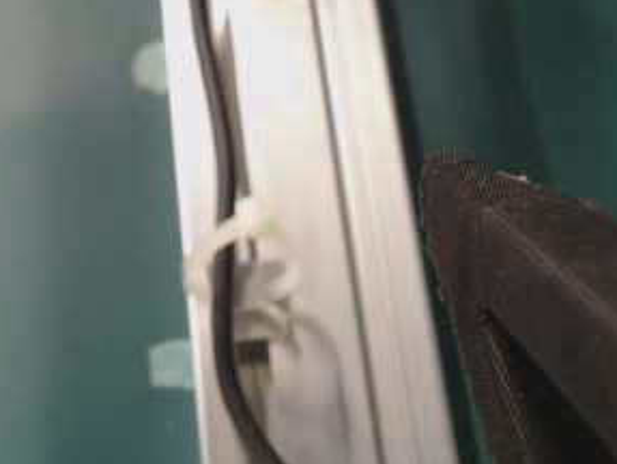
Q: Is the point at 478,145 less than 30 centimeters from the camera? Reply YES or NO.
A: NO.
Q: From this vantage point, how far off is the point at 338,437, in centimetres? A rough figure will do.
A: Approximately 34 centimeters.
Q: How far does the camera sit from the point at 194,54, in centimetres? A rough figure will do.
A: The point at 194,54 sits about 39 centimeters away.
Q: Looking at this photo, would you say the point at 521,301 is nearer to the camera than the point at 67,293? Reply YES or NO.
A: YES.
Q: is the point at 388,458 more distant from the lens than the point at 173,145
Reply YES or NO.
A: NO.
